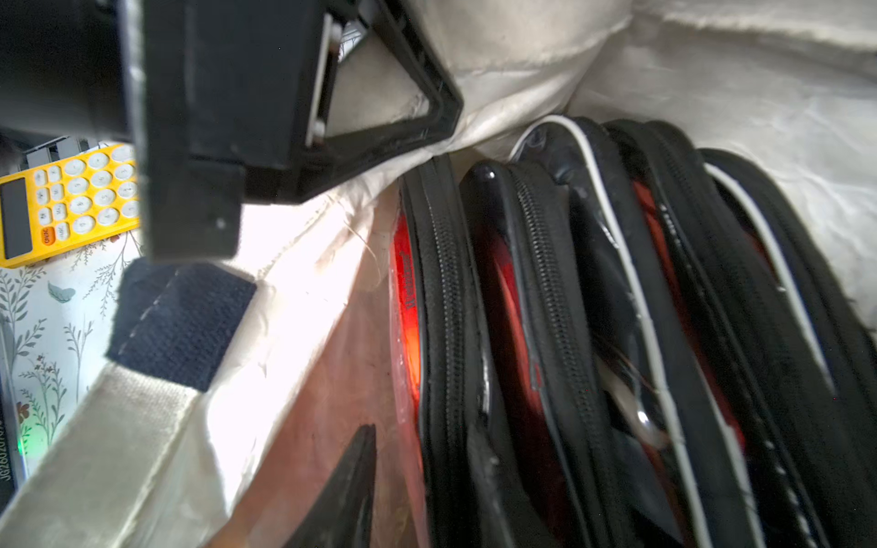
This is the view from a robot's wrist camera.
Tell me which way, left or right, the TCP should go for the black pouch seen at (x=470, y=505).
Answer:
Going by the photo, right.
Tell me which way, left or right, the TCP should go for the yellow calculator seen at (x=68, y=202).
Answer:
Going by the photo, left.
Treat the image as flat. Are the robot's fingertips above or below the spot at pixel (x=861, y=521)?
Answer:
In the image, the robot's fingertips are above the spot at pixel (x=861, y=521).
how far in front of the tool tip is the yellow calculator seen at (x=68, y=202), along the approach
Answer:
197 millimeters in the pointing direction.
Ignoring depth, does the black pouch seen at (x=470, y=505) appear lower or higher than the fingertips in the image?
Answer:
The black pouch seen at (x=470, y=505) is lower in the image.
